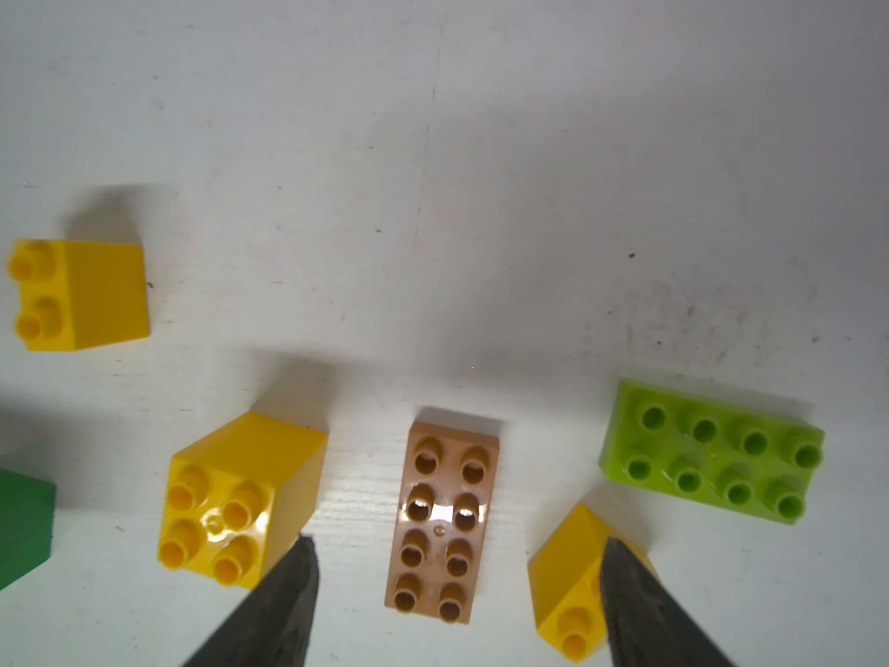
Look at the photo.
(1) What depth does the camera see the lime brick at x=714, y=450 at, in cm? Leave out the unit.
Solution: 13.6
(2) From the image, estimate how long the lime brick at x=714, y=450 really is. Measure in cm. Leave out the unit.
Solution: 6.7
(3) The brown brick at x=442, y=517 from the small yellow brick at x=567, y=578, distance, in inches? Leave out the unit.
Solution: 1.7
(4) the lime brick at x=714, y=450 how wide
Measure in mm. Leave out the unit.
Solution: 33
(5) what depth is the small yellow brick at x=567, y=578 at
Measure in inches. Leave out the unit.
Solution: 5.1
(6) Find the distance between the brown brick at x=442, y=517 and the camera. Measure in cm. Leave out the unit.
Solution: 14.4
